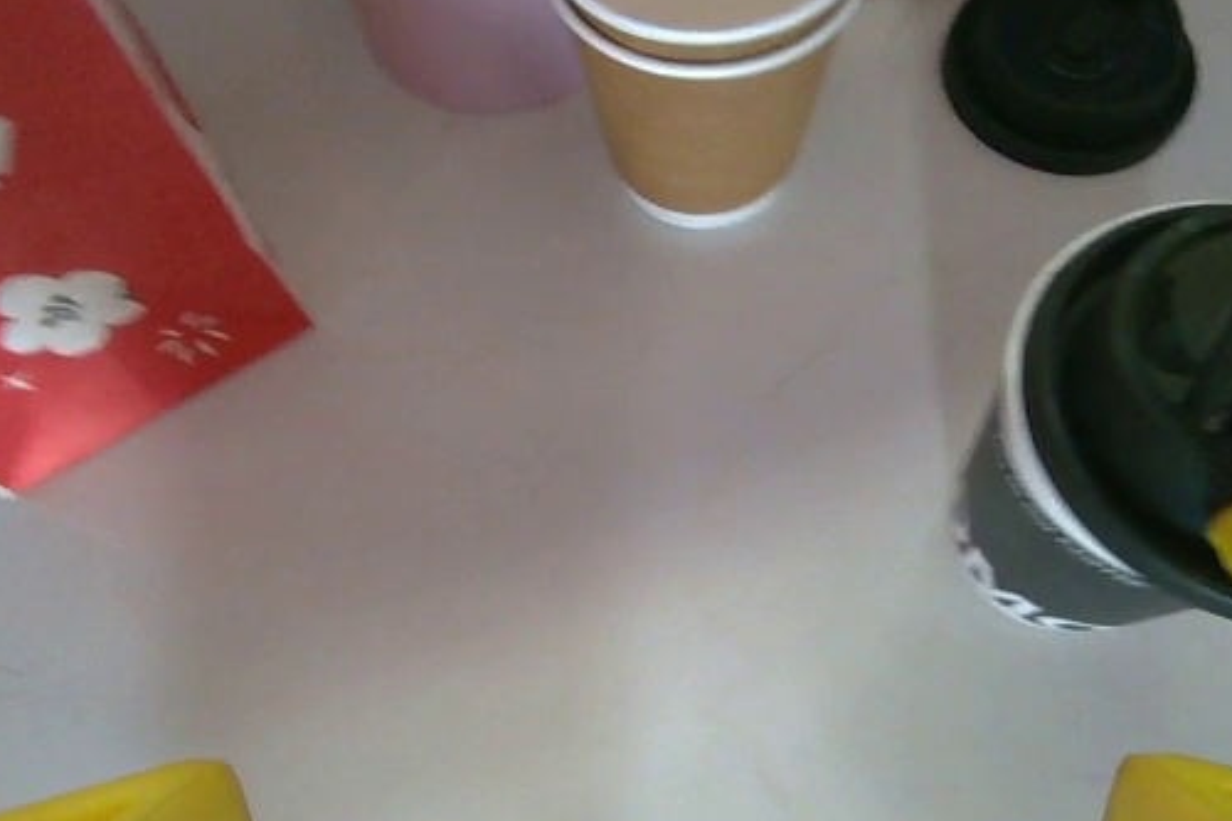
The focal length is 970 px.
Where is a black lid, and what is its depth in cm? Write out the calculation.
Position in the image: (1070, 55)
Edges: (956, 109), (1183, 29)
Span in pixels = √((1183 − 956)² + (109 − 29)²) = 241 px
Actual span ≈ 8.0 cm
Depth = focal length × actual span ÷ span in pixels = 970 × 8.0 ÷ 241 = 32.2 cm
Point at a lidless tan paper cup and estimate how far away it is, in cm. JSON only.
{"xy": [703, 139], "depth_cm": 27.6}
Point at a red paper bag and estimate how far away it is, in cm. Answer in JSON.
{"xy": [70, 274], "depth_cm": 24.9}
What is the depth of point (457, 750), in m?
0.275
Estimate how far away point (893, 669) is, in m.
0.279
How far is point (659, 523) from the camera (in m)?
0.297
